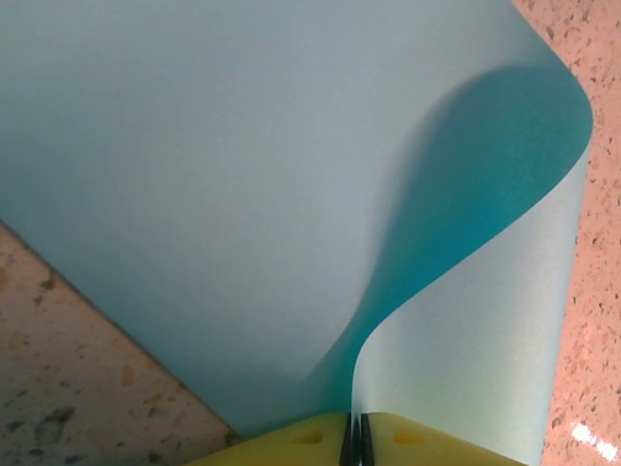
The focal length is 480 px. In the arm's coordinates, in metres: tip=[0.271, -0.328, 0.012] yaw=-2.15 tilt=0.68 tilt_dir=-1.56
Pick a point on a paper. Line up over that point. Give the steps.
Paper: pixel (300, 169)
Spot straight below the gripper: (351, 430)
Gap right in the picture ≈ -0.011 m
Gap up in the picture ≈ 0.050 m
Picture right, in the arm's axes = (cos(yaw), sin(yaw)) = (cos(-2.15), sin(-2.15)) = (-0.547, -0.837)
Picture up, in the arm's axes = (-sin(yaw), cos(yaw)) = (0.837, -0.547)
Move = gap right · picture right + gap up · picture up = -0.011 · (-0.547, -0.837) + 0.050 · (0.837, -0.547) = (0.048, -0.018) m
Target = tip + move = (0.271, -0.328) + (0.048, -0.018) = (0.319, -0.346) m
Distance to move = √(0.048² + (-0.018)²) = 0.051 m
Lined up to begin with (within 0.02 m)? 0.051 ≥ 0.02, so no
